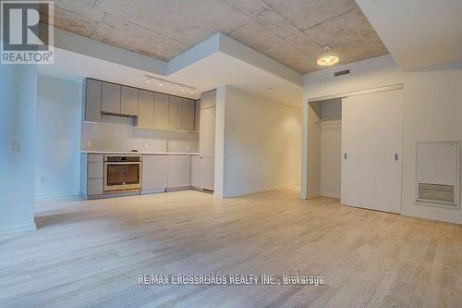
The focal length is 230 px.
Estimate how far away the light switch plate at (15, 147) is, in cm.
280.3
